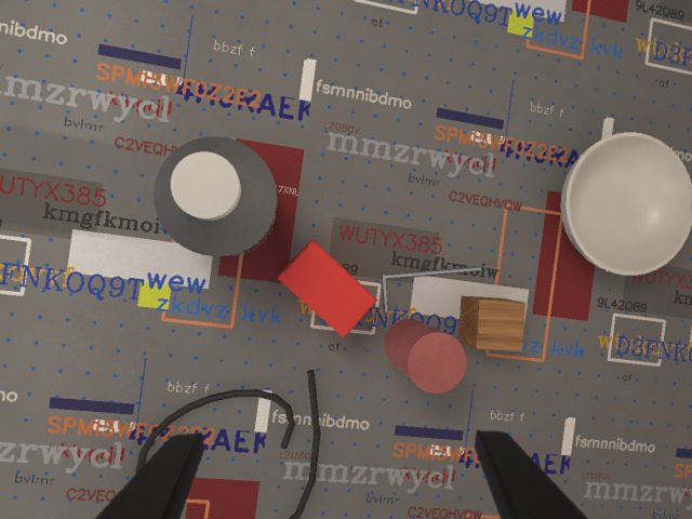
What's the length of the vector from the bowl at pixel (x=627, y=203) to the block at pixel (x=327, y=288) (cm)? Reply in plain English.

The distance is about 26.9 cm.

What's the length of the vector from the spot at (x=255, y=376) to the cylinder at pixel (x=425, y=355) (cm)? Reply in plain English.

The distance is about 13.2 cm.

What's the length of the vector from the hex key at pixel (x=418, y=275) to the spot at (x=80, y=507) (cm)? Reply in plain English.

The distance is about 30.0 cm.

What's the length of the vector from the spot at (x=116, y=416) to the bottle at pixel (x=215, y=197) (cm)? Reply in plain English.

The distance is about 22.0 cm.

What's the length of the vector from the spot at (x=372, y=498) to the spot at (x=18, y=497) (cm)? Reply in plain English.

The distance is about 25.5 cm.

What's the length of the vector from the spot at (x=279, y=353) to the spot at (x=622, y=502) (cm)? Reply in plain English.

The distance is about 32.1 cm.

